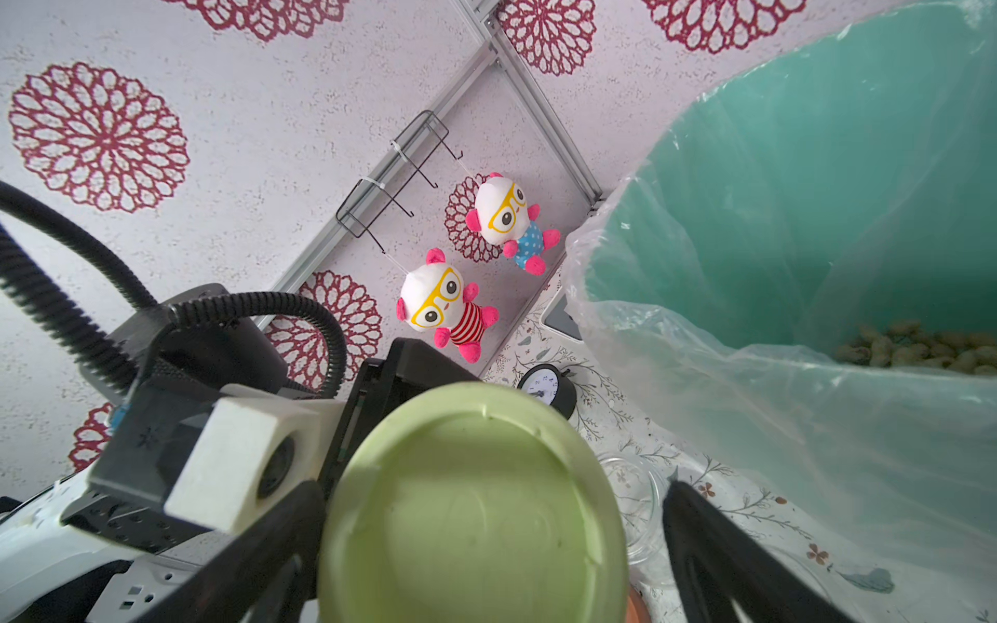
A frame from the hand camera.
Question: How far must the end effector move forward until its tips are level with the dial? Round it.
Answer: About 37 cm along the axis.

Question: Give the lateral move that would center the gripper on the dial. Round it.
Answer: 7 cm to the right, approximately.

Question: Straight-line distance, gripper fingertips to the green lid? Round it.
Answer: My estimate: 1 cm.

